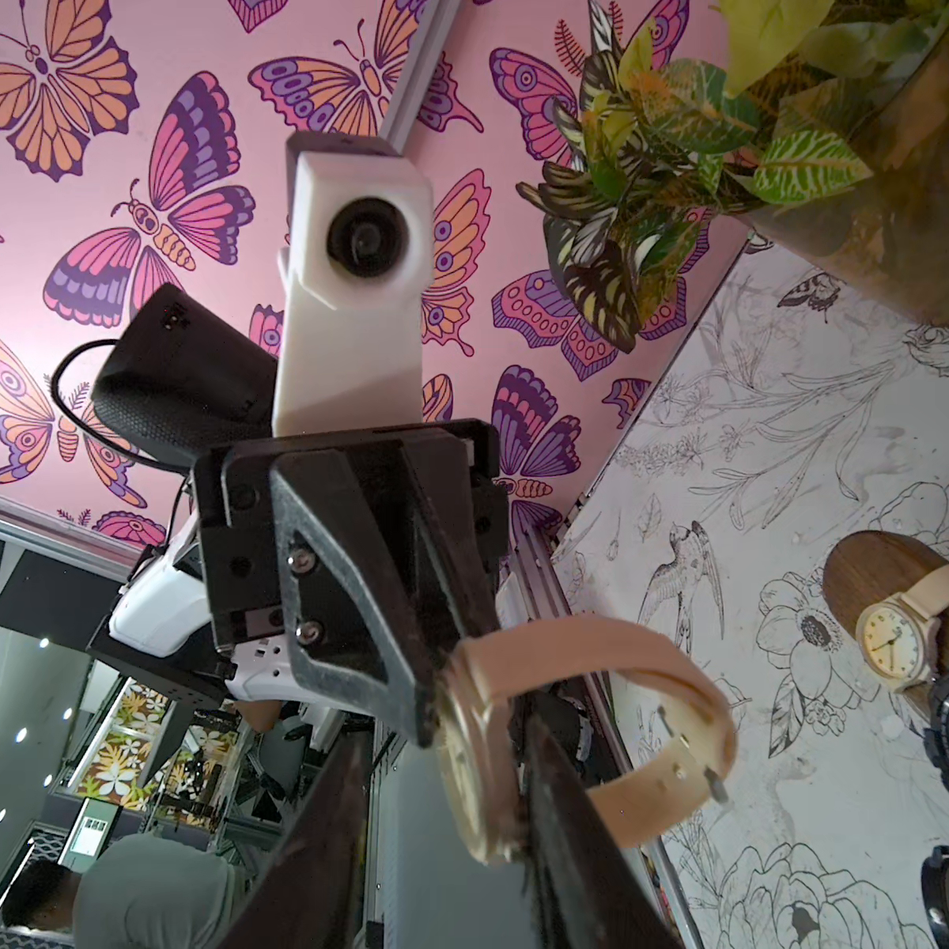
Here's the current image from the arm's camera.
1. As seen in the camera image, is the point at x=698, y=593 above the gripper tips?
Yes.
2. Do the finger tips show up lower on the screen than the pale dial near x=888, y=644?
Yes.
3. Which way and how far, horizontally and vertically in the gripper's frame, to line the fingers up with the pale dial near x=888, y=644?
Shift 19.3 cm right and 8.1 cm down.
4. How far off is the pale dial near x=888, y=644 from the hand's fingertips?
Close to 23.8 cm.
